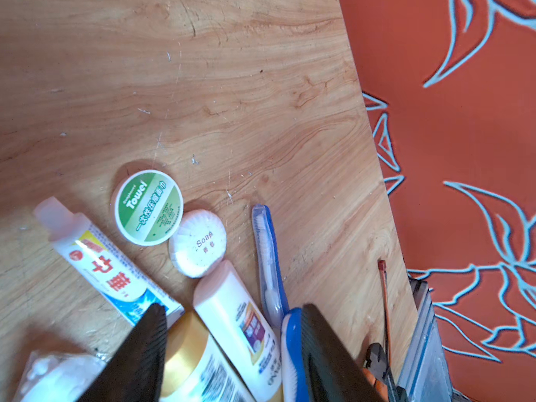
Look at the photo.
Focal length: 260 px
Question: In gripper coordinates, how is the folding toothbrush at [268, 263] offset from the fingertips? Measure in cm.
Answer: 2.8 cm right / 8.5 cm down / 10.8 cm forward

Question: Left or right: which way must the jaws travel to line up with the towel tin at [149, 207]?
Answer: left

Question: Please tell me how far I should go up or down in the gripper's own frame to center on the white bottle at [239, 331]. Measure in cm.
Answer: 9.1 cm down

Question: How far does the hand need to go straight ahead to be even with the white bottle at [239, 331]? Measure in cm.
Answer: 5.4 cm

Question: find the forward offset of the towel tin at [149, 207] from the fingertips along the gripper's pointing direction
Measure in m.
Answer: 0.077 m

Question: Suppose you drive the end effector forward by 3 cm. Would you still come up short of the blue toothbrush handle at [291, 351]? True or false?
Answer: true

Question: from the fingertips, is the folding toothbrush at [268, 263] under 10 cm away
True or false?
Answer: false

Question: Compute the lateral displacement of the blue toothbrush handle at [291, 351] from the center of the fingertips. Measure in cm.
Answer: 4.3 cm right

